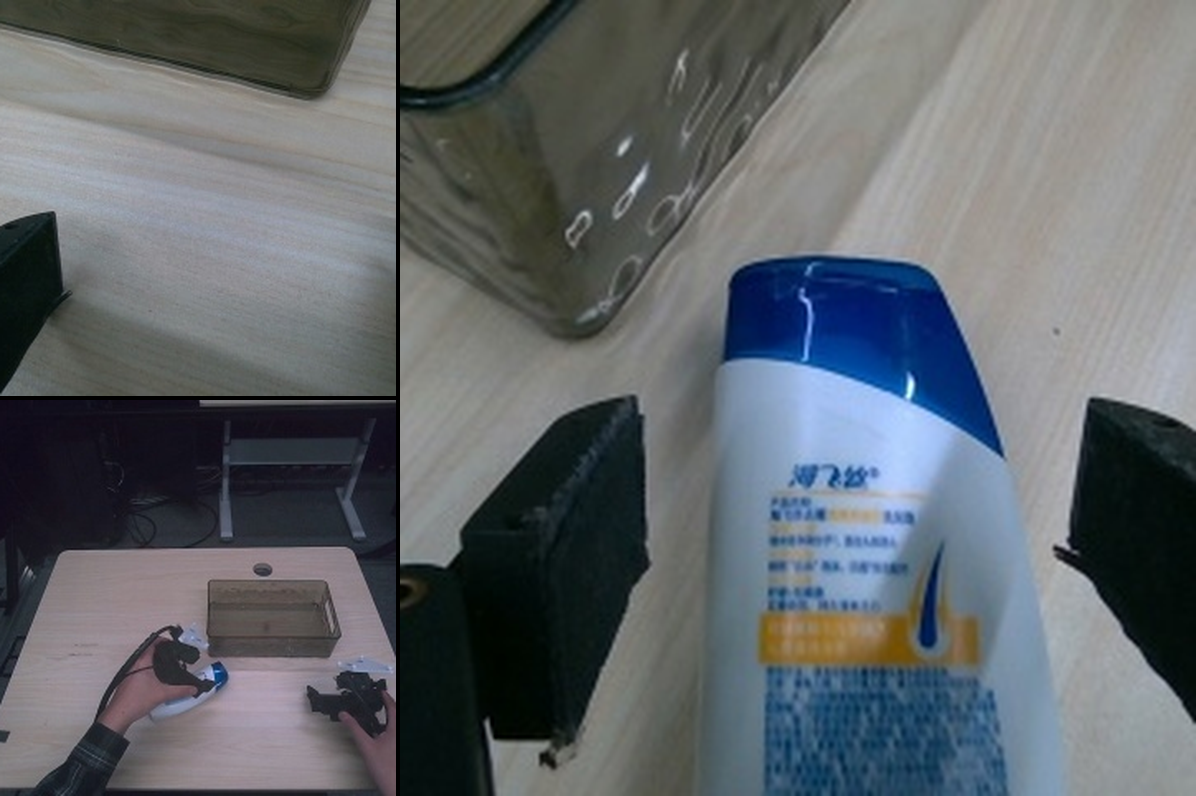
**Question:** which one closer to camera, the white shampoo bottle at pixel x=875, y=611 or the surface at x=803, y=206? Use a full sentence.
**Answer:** Comparing the white shampoo bottle at pixel x=875, y=611 with the surface at x=803, y=206, the nearer to the camera is the white shampoo bottle at pixel x=875, y=611.

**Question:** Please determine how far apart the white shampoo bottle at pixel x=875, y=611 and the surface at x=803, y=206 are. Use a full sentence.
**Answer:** The real-world distance between the white shampoo bottle at pixel x=875, y=611 and the surface at x=803, y=206 is approximately 10.3 cm.

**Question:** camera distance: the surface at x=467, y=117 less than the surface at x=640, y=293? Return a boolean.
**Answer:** true

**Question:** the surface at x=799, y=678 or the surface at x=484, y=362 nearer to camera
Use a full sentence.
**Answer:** The nearer to the camera, of the surface at x=799, y=678 and the surface at x=484, y=362, is the surface at x=799, y=678.

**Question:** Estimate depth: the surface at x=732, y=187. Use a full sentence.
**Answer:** The z-distance from the camera to the surface at x=732, y=187 is 17.6 cm.

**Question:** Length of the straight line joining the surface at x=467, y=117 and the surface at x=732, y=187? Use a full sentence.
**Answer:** The surface at x=467, y=117 and the surface at x=732, y=187 are 9.0 cm apart.

